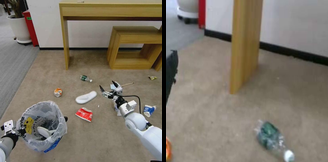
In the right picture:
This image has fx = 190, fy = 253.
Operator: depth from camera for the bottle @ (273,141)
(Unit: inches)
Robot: 26 inches
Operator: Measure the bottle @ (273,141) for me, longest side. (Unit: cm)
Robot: 16 centimetres
